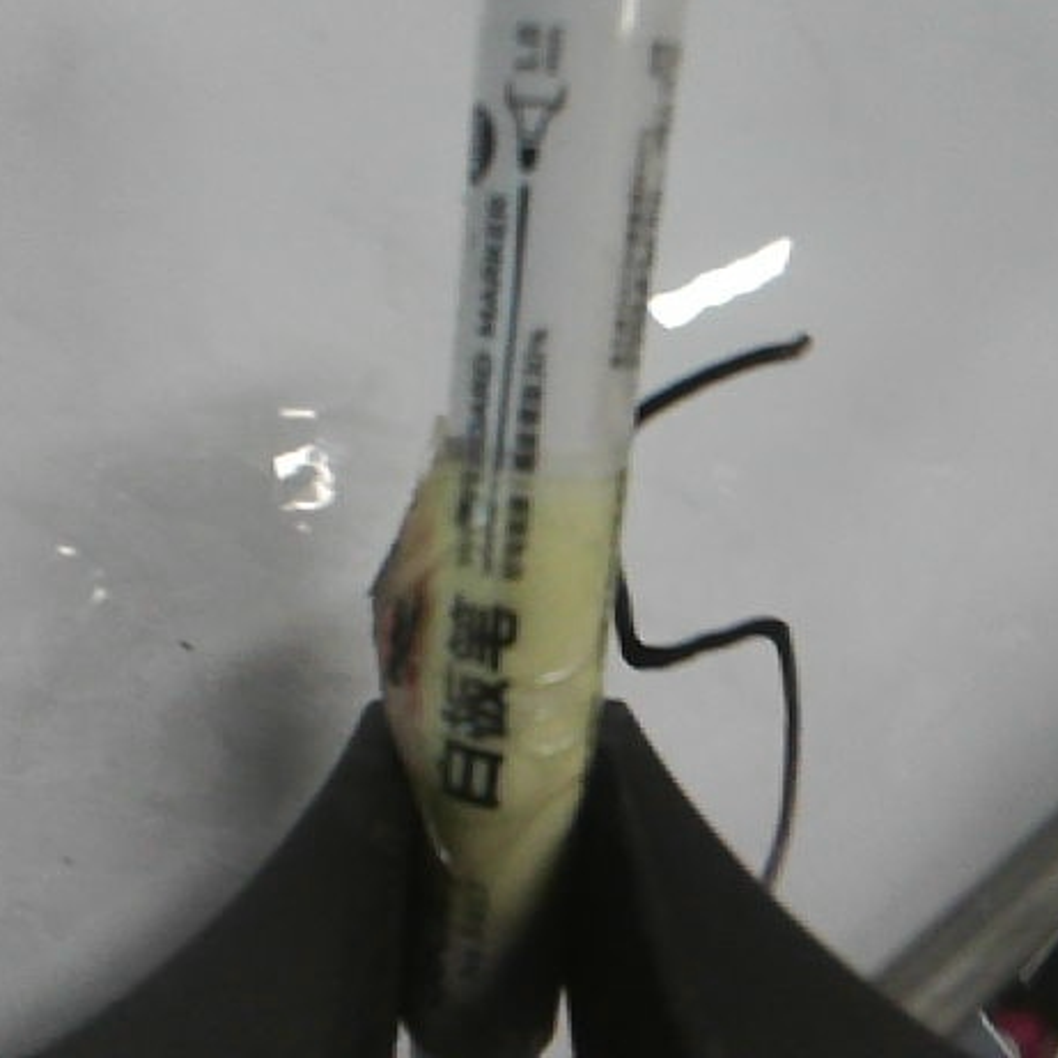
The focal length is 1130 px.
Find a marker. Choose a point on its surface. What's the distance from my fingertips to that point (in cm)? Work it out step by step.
Where the fingertips would meet: pixel (495, 783), depth ~ 11.6 cm
Marker: pixel (494, 581), depth ~ 8.9 cm
Ahead = object depth - fingertip depth = 8.9 - 11.6 = -2.7 cm
Right of the fingertips ~ 0.0 cm
Down from the fingertips ~ -2.4 cm
Total distance = sqrt(ahead**2 + right**2 + down**2) = sqrt((-2.7)**2 + 0.0**2 + (-2.4)**2) = 3.6 cm
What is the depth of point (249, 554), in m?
0.15
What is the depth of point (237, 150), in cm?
14.6
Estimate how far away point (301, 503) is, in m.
0.15
